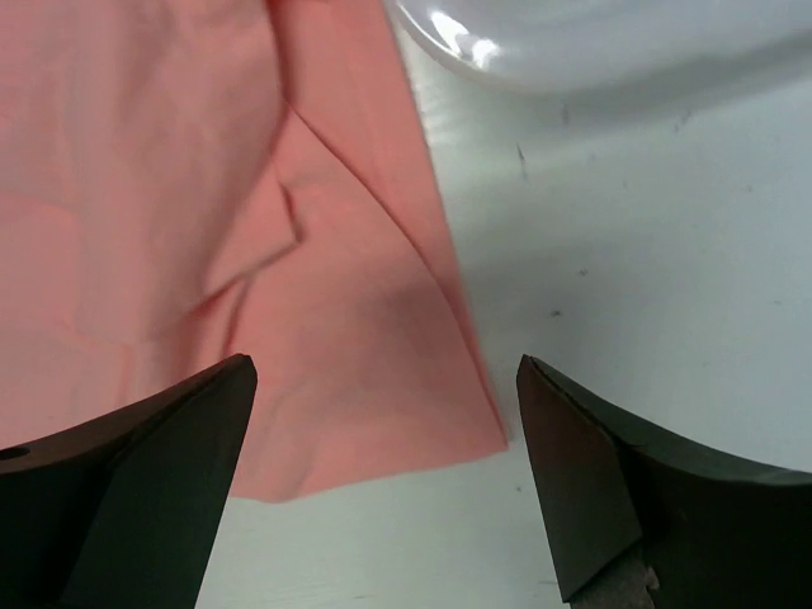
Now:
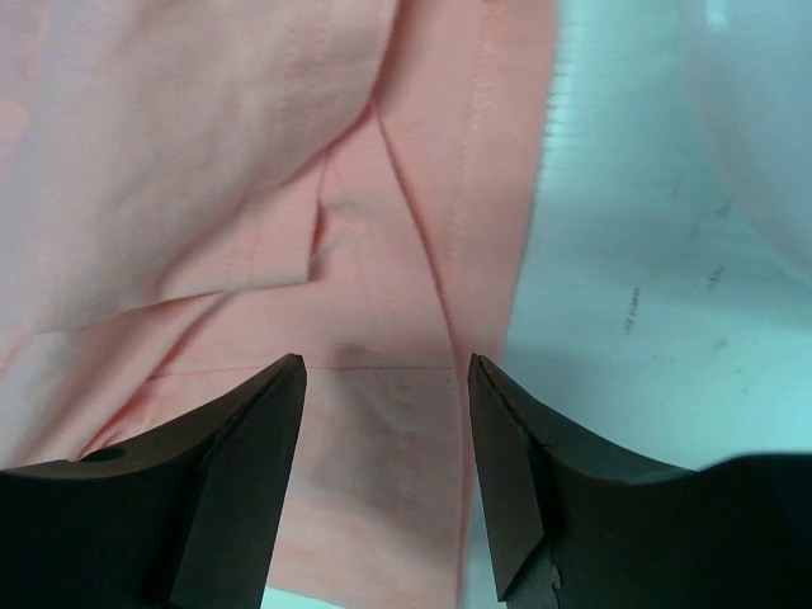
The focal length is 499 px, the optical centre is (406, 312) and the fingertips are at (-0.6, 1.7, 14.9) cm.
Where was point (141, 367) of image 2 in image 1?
[213, 353]
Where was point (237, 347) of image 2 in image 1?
[271, 313]
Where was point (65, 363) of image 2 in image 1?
[162, 363]
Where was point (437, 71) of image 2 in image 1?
[318, 61]
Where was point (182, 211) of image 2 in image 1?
[195, 223]
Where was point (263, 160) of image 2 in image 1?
[231, 169]
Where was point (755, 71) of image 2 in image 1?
out of view
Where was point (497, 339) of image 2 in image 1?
[444, 230]
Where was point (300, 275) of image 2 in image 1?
[290, 241]
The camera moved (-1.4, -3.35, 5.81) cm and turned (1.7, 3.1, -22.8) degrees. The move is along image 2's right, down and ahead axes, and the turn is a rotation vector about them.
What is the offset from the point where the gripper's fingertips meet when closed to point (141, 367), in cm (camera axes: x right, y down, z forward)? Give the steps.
In image 1: (213, 353)
Lens distortion: small
Without the rotation = (213, 353) rotated by (-1.7, -3.1, 22.8) degrees = (178, 283)
Disparity in y = 283 - 367 = -84 px
Pixels from centre = 283 - 312 = -29 px
Depth = (focal length * move down - pixels from centre * move ahead) / disparity = (499 * (-3.35) - (-29) * 5.81) / (-84) = (-1671.65 - (-168.49)) / (-84) = -1503.16 / (-84) = 17.9 cm
Right of the camera = (x - centre x) * depth / focal length = (141 - 406) * 17.9 / 499 = -9.5 cm
Down from the camera = (y - centre y) * depth / focal length = (367 - 312) * 17.9 / 499 = 2.0 cm
Offset = (right, down, depth) - fingertips = (-9.5, 2.0, 17.9) - (-0.6, 1.7, 14.9) = (-8.9, 0.3, 3.0) cm
Between the fingers? no
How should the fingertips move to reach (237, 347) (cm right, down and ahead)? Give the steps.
In image 1: (271, 313)
Lens distortion: small
Without the rotation = (271, 313) rotated by (-1.7, -3.1, 22.8) degrees = (250, 269)
Disparity in y = 269 - 347 = -78 px
Pixels from centre = 269 - 312 = -43 px
Depth = (focal length * move down - pixels from centre * move ahead) / disparity = (499 * (-3.35) - (-43) * 5.81) / (-78) = (-1671.65 - (-249.83)) / (-78) = -1421.82 / (-78) = 18.2 cm
Right of the camera = (x - centre x) * depth / focal length = (237 - 406) * 18.2 / 499 = -6.2 cm
Down from the camera = (y - centre y) * depth / focal length = (347 - 312) * 18.2 / 499 = 1.3 cm
Offset = (right, down, depth) - fingertips = (-6.2, 1.3, 18.2) - (-0.6, 1.7, 14.9) = (-5.6, -0.4, 3.3) cm
Between the fingers? no
